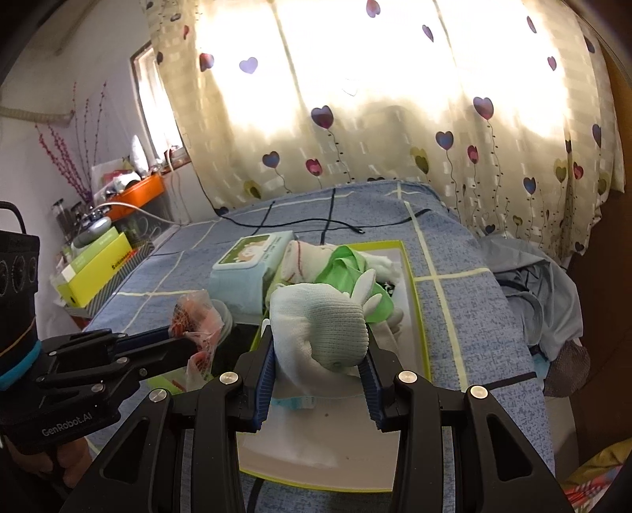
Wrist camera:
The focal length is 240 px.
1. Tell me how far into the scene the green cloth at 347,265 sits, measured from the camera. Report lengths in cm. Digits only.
21.1
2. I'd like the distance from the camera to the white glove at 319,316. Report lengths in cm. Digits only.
10.3
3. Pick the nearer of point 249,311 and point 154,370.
point 154,370
